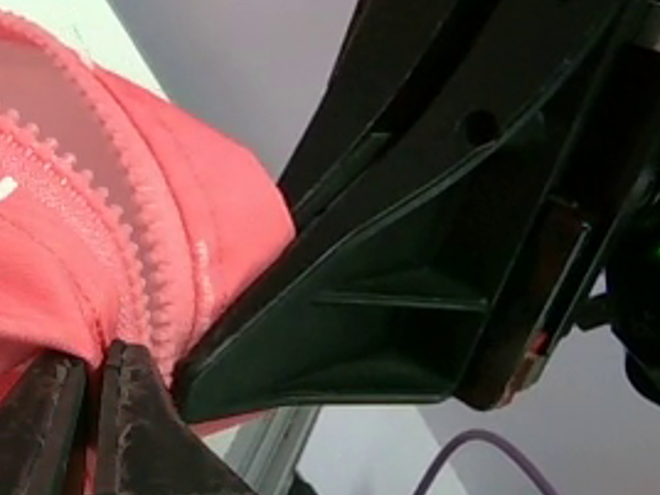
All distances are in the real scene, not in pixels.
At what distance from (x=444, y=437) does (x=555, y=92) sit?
70.1 centimetres

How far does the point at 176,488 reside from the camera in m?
0.086

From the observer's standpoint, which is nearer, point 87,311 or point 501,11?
point 87,311

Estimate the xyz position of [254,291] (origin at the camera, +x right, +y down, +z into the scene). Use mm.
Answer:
(-14, 8, 181)

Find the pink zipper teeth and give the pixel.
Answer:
[97, 195]

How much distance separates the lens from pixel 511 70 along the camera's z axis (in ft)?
0.662

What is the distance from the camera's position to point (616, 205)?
227 mm

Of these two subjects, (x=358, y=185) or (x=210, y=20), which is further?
(x=210, y=20)

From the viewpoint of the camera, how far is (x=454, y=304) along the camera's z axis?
0.705 ft

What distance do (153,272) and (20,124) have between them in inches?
1.20

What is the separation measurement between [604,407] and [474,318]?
63.4 cm

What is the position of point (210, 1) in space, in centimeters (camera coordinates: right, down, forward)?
(-8.8, -18.2, 71.3)

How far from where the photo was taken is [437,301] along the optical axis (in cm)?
21.1

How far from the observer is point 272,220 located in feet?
0.601

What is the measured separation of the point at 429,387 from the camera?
223mm

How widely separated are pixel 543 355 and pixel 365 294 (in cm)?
5.7

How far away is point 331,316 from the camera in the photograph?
197mm
